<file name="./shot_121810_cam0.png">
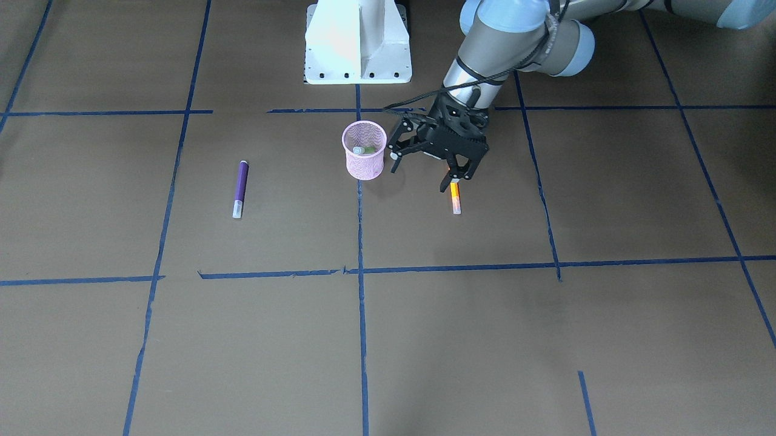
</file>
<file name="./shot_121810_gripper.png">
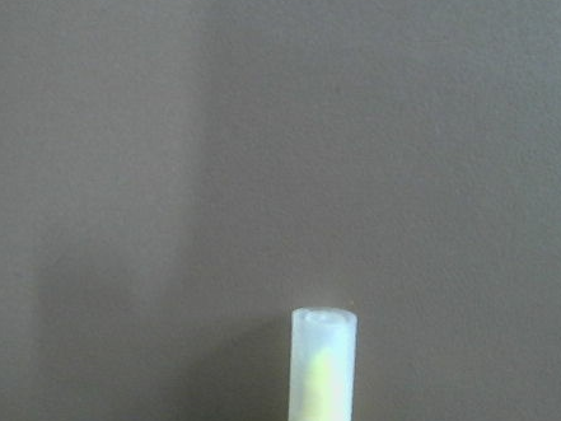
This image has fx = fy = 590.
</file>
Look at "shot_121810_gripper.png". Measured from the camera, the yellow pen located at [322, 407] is 14.2 cm away.
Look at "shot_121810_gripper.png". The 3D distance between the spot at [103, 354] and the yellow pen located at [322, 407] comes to 5.7 cm.
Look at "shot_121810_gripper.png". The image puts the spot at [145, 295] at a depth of 14.9 cm.
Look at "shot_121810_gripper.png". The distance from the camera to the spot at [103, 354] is 15.0 cm.
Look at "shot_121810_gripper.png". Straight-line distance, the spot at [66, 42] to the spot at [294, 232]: 7.3 cm.
